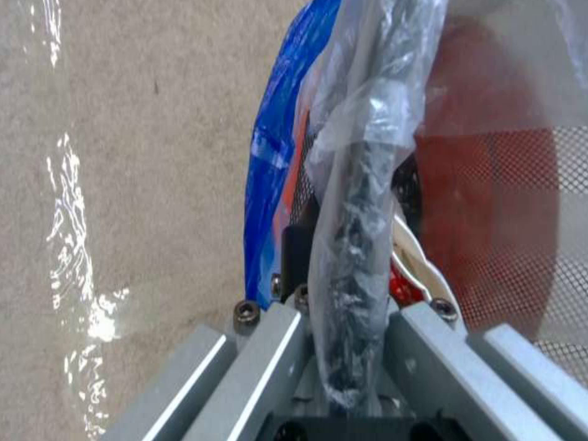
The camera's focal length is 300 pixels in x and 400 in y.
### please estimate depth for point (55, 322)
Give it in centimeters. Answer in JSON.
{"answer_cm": 34.7}

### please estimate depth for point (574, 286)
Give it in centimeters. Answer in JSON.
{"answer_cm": 18.0}

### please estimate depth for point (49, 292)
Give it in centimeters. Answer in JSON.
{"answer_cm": 34.7}

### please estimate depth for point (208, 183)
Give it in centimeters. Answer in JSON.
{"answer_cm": 41.3}

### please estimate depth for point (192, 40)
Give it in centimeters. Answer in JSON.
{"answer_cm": 42.1}

